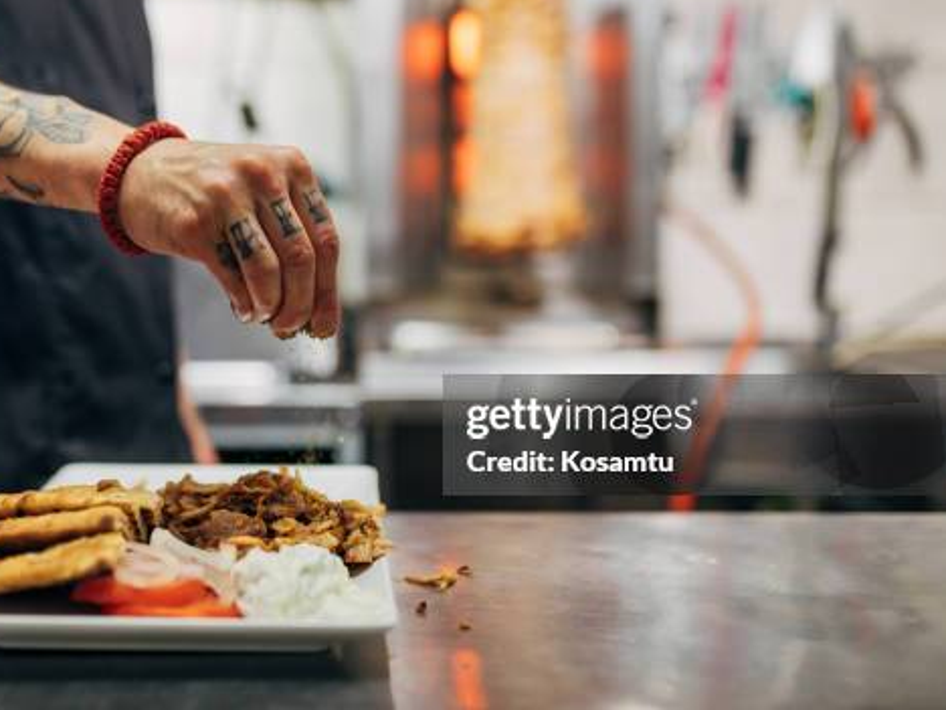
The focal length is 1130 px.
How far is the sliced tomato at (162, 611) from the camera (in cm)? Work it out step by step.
Edges: (100, 608), (238, 608)
Physical span ≈ 8.8 cm
Apparent span = 238 - 100 = 138 px
Depth = focal length * physical span / apparent span = 1130 * 8.8 / 138 = 72.1 cm
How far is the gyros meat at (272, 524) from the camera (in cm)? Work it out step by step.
Edges: (159, 497), (383, 527)
Physical span ≈ 17.4 cm
Apparent span = sqrt((383 - 159)^2 + (527 - 497)^2) = 226 px
Depth = focal length * physical span / apparent span = 1130 * 17.4 / 226 = 87.0 cm
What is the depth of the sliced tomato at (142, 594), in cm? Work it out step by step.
Edges: (72, 591), (213, 590)
Physical span ≈ 8.8 cm
Apparent span = sqrt((213 - 72)^2 + (591 - 590)^2) = 141 px
Depth = focal length * physical span / apparent span = 1130 * 8.8 / 141 = 70.5 cm
